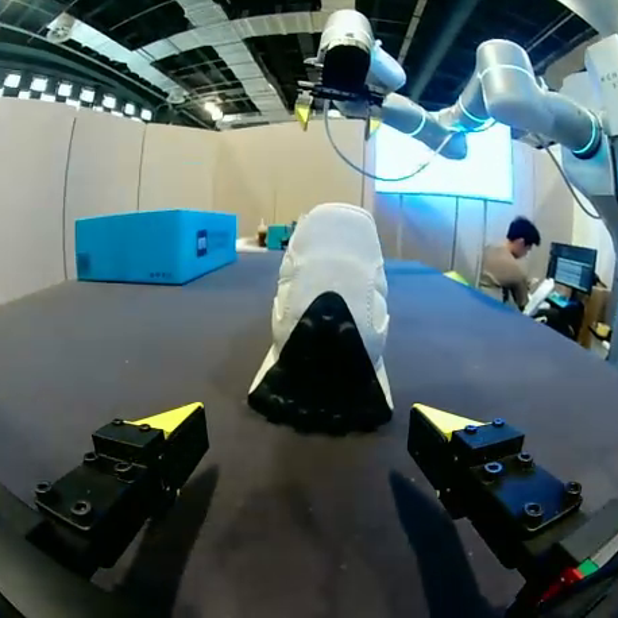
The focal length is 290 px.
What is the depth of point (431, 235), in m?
2.141
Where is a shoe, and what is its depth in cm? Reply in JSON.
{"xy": [321, 375], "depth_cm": 14.8}
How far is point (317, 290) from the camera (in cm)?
13.6
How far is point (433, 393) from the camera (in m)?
0.192
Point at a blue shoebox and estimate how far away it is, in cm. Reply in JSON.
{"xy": [169, 247], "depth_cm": 47.2}
